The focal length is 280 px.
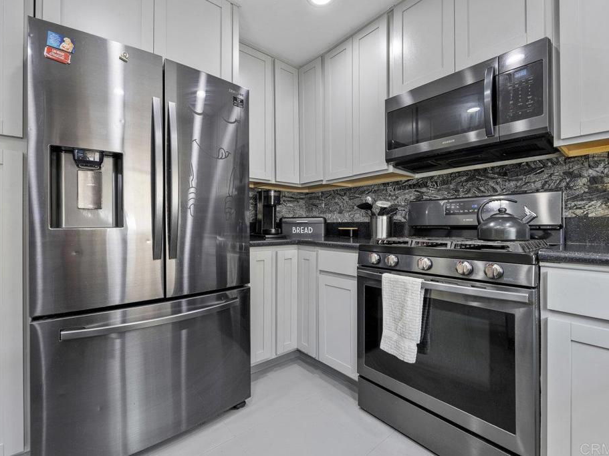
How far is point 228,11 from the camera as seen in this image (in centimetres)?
183

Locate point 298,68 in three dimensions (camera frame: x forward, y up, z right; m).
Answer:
(2.69, 1.52, -0.07)

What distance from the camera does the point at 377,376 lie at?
164cm

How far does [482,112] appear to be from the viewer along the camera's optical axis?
1546 millimetres

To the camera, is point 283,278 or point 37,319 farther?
point 283,278

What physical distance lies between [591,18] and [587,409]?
5.13 ft

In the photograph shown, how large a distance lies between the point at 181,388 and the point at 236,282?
1.94 feet

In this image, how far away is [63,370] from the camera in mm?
1106

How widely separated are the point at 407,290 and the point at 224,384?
3.71 ft

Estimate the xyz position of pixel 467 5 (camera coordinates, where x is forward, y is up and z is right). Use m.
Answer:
(1.61, 1.23, 0.89)

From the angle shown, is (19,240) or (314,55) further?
(314,55)

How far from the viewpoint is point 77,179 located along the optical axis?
1.18 m

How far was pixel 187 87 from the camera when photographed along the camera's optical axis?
4.69ft

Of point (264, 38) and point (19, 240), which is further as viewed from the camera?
point (264, 38)

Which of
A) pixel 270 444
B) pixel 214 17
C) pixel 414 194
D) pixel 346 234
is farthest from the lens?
pixel 346 234

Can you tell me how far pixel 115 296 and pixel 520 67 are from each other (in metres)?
2.18

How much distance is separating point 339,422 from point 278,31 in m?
2.71

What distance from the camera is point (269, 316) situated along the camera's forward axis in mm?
2057

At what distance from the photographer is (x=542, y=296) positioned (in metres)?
1.15

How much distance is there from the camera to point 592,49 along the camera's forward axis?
1262 mm

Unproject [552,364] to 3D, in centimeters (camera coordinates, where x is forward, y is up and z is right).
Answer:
(113, -52, 94)

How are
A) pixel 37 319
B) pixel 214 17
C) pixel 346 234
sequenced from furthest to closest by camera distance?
pixel 346 234 → pixel 214 17 → pixel 37 319

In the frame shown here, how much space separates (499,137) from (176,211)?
166 centimetres
